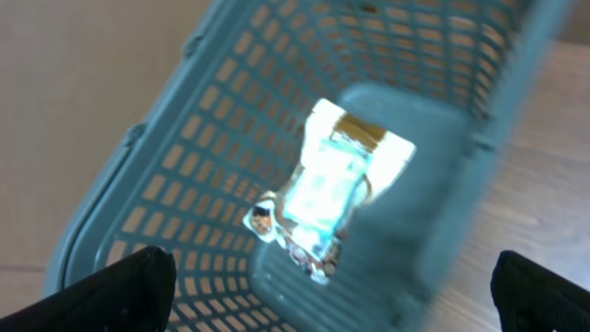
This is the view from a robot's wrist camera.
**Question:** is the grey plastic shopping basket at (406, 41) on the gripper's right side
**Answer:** yes

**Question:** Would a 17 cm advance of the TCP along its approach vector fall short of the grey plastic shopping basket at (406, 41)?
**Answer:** yes

